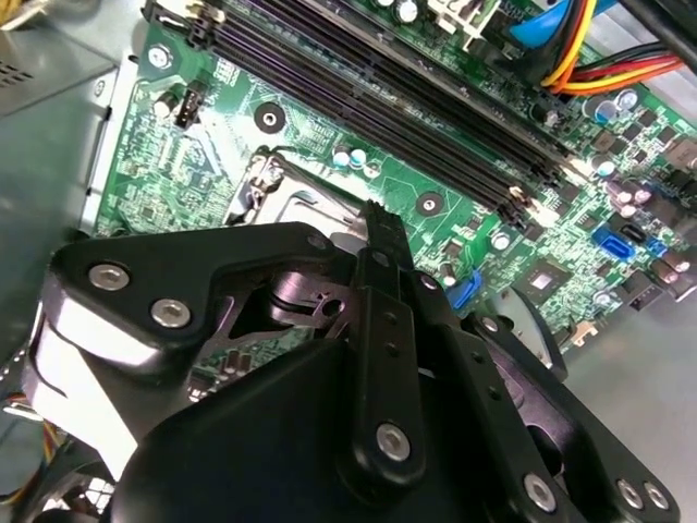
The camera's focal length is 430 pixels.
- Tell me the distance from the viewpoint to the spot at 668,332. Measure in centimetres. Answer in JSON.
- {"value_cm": 20}
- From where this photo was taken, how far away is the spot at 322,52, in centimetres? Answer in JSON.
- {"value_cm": 15}
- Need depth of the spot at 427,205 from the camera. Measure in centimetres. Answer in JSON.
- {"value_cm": 19}
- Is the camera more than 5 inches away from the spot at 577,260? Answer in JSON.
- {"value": true}
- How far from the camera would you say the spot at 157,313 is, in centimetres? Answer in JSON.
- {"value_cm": 7}
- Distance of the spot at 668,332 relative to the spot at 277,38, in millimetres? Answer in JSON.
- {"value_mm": 218}
